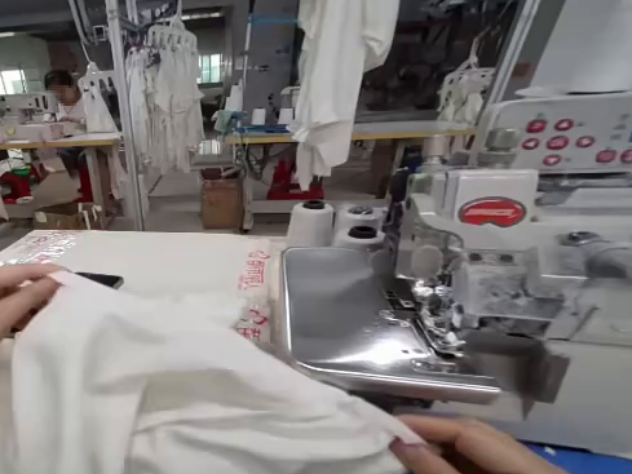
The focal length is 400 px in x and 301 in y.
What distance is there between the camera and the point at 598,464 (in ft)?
1.18

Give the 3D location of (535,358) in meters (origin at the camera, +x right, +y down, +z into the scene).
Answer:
(0.130, 0.107, 0.335)

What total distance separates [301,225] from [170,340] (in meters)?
0.42

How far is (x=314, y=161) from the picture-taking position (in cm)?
126.7

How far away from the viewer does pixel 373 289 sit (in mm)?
389

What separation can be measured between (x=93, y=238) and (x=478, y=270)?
0.59 meters

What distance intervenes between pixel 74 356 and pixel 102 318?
0.098ft

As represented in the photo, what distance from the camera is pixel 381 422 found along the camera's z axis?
0.810 feet

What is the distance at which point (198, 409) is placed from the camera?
222 mm

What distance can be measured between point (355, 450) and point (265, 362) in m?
0.07

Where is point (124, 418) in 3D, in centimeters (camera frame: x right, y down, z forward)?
(-9.9, 13.4, 19.6)

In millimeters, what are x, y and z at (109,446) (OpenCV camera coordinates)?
(-103, 149, 185)

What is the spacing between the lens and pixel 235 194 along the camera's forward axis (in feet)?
8.55

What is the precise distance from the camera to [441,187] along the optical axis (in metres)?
0.30

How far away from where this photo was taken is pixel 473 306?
25.4 cm

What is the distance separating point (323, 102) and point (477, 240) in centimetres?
88.3

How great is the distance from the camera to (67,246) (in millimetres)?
591
